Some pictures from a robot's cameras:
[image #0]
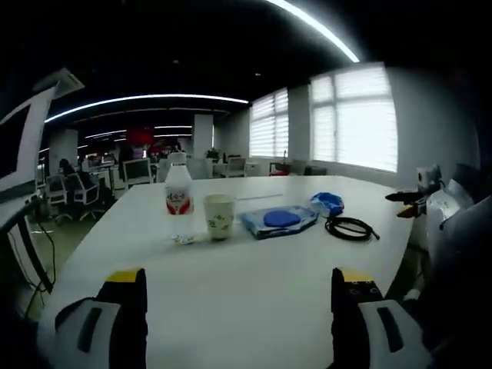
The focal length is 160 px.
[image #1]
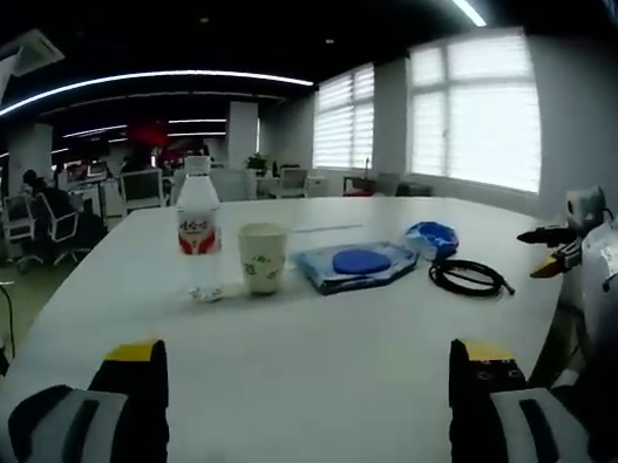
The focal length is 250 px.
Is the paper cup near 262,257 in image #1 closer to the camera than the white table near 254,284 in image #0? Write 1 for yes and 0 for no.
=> 0
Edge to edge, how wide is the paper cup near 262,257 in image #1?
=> 2.2 in
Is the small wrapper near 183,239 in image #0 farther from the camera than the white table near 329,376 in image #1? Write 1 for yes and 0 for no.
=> 1
